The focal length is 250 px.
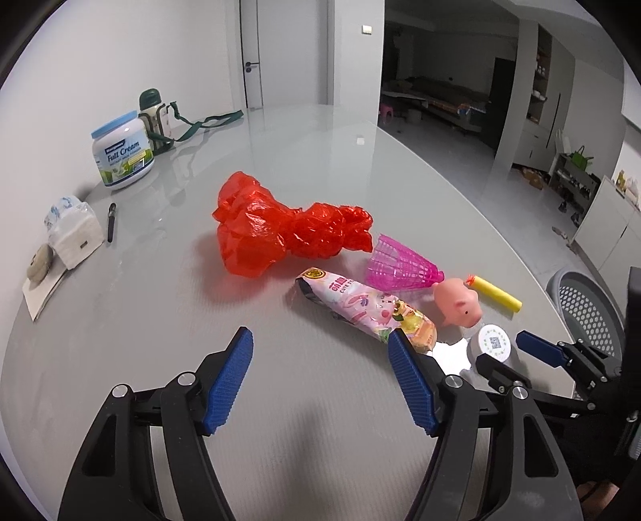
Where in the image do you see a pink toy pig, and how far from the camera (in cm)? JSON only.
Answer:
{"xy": [457, 306], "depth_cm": 17.0}

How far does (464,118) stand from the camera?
3142 millimetres

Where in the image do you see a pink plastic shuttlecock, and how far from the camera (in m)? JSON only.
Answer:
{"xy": [400, 265], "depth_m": 0.199}

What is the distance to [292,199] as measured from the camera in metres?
0.32

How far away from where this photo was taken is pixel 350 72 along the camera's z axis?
5.212ft

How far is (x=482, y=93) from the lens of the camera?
2.92 meters

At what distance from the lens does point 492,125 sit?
2827 millimetres

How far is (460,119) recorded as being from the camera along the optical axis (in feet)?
10.54

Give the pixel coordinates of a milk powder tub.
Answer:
[122,150]

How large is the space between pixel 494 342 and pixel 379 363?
0.334 feet

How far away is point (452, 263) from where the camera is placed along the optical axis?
0.799 ft

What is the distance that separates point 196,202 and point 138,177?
253 mm

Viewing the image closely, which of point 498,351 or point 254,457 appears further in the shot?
point 498,351

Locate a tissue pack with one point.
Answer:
(73, 231)

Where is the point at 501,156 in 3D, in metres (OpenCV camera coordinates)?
(2.571, -1.582, 2.520)

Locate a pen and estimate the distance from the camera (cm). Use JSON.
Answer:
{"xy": [111, 222], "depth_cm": 29.2}

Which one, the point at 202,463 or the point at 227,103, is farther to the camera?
the point at 227,103

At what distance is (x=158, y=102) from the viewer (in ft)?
1.45

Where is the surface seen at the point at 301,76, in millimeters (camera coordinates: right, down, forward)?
(-177, -1792, 1778)

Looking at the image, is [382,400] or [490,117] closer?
[382,400]

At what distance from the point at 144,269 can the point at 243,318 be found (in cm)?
15.5

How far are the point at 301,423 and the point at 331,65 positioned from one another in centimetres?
236.3

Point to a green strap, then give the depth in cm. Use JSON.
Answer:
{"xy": [194, 127], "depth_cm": 55.1}
